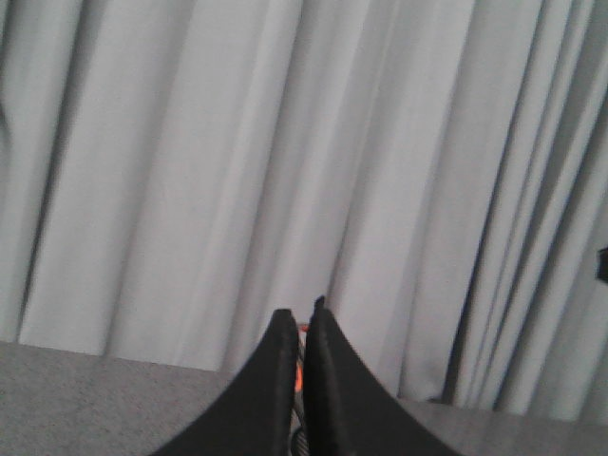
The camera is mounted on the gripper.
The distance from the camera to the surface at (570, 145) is 76.0 centimeters.
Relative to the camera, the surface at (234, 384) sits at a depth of 7.9 centimeters.
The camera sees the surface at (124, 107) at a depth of 59.7 centimeters.
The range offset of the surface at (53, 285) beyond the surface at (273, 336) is 50.8 centimeters.
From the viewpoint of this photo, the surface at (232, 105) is 63.2 centimeters away.
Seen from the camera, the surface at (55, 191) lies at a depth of 58.7 centimeters.
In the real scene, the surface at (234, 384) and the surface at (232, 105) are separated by 58.4 centimeters, point to point.
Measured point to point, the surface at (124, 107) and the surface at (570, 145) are 67.5 centimeters apart.
